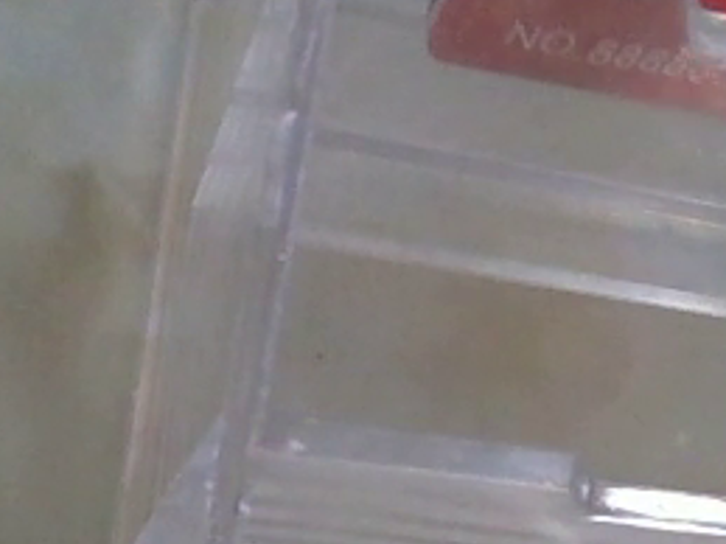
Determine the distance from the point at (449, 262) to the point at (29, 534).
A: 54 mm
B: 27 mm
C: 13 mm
A
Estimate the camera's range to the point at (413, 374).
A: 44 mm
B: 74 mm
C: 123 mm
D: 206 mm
C
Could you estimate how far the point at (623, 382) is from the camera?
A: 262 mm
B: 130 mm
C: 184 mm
B
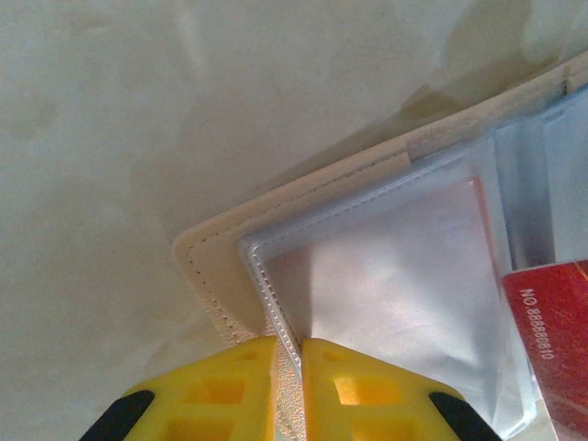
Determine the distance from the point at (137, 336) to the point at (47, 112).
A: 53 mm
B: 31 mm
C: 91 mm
A
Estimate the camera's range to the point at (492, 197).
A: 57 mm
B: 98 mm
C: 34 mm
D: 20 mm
B
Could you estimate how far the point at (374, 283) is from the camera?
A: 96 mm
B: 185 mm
A
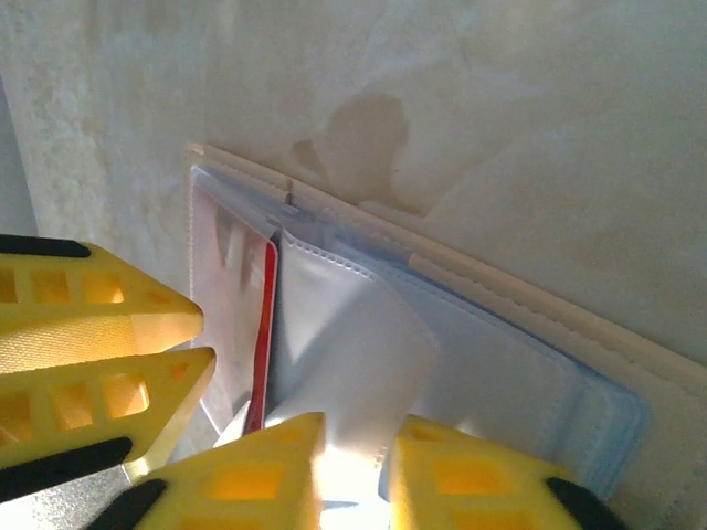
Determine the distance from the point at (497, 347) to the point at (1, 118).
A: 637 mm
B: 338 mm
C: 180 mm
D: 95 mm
A
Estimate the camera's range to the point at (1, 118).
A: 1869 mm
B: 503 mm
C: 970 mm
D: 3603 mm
B
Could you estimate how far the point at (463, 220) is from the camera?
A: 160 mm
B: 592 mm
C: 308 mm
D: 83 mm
D
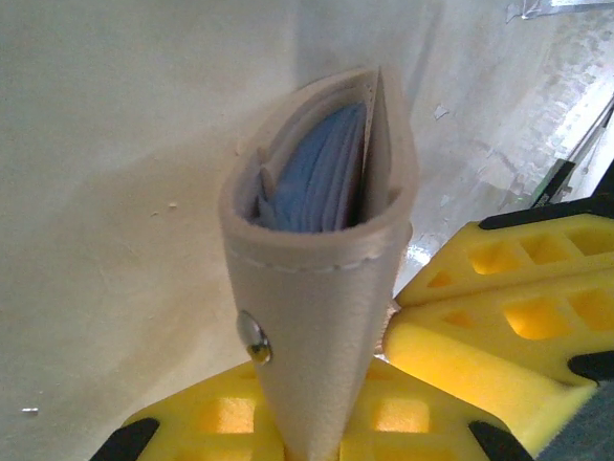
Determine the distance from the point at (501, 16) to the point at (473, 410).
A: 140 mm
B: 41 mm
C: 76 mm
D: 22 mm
A
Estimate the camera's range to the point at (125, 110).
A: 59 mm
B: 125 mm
A
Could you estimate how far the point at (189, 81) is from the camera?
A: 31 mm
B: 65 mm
B
